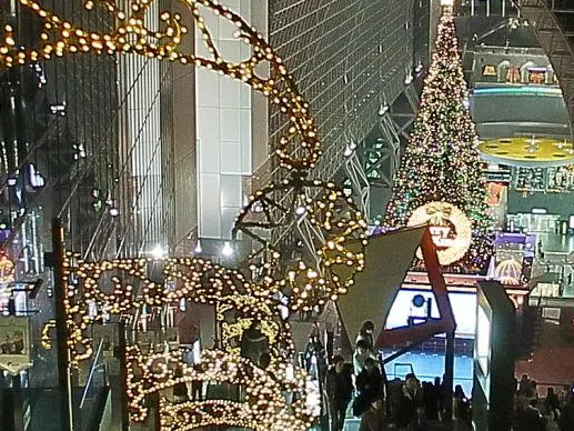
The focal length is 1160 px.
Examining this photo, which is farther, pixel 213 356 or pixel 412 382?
pixel 412 382

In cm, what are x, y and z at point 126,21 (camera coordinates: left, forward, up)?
(85, 616, 103)

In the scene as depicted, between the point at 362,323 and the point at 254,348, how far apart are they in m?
2.83

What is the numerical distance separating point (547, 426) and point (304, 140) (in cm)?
808

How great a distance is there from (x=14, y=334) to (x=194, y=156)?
1317cm

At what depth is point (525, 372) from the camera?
21013 millimetres

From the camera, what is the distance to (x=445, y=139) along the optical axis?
26516 millimetres

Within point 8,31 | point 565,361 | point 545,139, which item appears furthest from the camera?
point 545,139

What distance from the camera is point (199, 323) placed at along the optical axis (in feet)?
79.0

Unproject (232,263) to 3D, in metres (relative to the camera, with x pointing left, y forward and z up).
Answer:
(1.23, 26.53, -1.09)

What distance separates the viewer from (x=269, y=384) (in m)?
10.7

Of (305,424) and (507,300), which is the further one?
(507,300)

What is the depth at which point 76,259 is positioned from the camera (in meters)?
10.3

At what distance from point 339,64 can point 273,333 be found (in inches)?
1046

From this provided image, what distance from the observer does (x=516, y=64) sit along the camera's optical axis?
2015 inches

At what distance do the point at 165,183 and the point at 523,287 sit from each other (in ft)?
25.1

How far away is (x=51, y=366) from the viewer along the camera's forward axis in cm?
1577

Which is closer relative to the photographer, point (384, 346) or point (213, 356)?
point (213, 356)

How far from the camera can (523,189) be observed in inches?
1662

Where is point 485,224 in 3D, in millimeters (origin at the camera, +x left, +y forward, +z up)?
(-4673, 27233, -224)

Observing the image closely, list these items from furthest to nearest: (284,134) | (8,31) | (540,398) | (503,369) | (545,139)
(545,139)
(540,398)
(503,369)
(284,134)
(8,31)

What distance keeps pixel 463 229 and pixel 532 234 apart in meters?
15.2

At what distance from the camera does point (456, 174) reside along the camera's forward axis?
1045 inches
